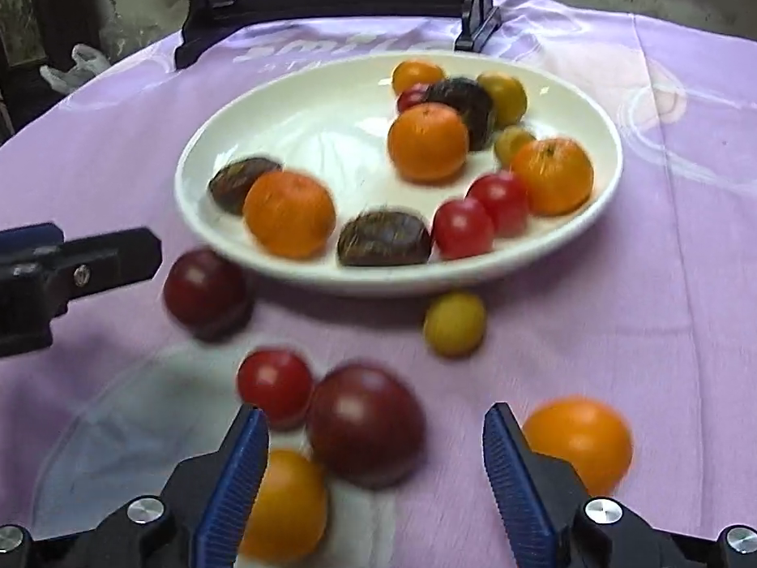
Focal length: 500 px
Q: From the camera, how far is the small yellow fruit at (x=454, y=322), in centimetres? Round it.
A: Somewhere near 19 centimetres.
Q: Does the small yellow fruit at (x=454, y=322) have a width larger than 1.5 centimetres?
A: yep
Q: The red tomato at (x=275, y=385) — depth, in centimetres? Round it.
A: Estimated at 17 centimetres.
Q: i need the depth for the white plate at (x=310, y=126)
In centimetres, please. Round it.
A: Estimated at 34 centimetres.
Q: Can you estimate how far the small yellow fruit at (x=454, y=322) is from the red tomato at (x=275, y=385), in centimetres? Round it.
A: Best guess: 7 centimetres.
